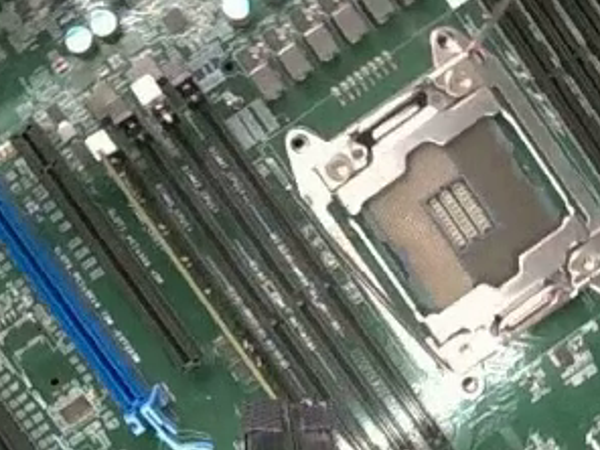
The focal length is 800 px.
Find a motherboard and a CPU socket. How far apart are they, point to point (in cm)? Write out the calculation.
Motherboard: at (373, 144), depth ≈ 24.8 cm
CPU socket: at (448, 195), depth ≈ 25.1 cm
Difference in the image plane ≈ 2.9 cm
Depth difference = 25.1 − 24.8 = 0.3 cm
Total distance = √(difference in the image plane² + depth difference²) = √(2.9² + 0.3²) = 2.9 cm
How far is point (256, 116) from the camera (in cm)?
25.1
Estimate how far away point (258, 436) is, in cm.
13.6
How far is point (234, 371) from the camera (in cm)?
25.2
